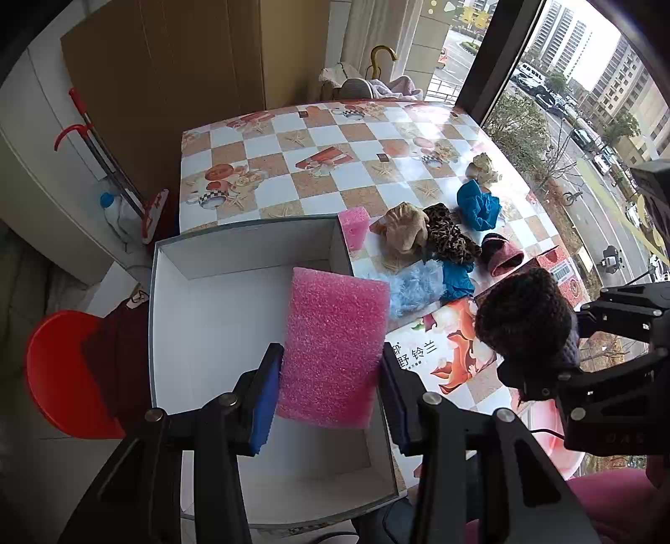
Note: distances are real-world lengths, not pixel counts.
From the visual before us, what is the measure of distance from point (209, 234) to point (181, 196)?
203 mm

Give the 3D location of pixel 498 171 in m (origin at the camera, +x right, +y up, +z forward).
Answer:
(0.354, 0.237, 0.412)

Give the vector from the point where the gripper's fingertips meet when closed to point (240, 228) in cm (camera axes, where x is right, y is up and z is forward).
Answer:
(-9.2, 9.4, 12.3)

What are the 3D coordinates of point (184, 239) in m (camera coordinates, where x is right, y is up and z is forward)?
(-0.155, 0.050, 0.242)

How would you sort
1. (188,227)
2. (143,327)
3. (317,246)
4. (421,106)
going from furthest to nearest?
1. (421,106)
2. (143,327)
3. (188,227)
4. (317,246)

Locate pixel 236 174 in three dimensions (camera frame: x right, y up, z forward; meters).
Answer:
(-0.159, 0.193, 0.398)

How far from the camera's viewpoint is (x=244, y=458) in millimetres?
243

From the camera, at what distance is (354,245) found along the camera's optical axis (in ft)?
1.151

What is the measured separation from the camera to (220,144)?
0.421 m

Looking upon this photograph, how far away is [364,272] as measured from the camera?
0.350 metres

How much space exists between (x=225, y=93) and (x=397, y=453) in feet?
2.880

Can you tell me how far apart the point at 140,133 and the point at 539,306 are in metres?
0.987

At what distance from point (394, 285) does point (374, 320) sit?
198 millimetres

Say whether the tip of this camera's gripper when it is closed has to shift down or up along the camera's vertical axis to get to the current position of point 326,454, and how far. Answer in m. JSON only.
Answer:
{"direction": "down", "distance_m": 0.163}

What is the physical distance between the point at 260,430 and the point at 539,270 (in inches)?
5.72

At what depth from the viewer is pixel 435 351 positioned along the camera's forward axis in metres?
0.250

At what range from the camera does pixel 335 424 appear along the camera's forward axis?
0.103m

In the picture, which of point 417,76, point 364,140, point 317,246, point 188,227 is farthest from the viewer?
point 417,76

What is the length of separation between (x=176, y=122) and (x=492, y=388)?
100.0 centimetres

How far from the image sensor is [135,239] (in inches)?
34.64

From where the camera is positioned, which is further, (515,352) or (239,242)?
(239,242)

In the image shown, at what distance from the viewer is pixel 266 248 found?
0.297 m

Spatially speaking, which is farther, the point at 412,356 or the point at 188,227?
the point at 188,227

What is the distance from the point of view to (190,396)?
0.256 m

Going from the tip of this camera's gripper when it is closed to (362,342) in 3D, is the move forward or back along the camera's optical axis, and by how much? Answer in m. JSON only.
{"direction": "back", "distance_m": 0.024}

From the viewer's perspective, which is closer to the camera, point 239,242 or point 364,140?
point 239,242

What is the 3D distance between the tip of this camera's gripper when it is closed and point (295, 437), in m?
0.196
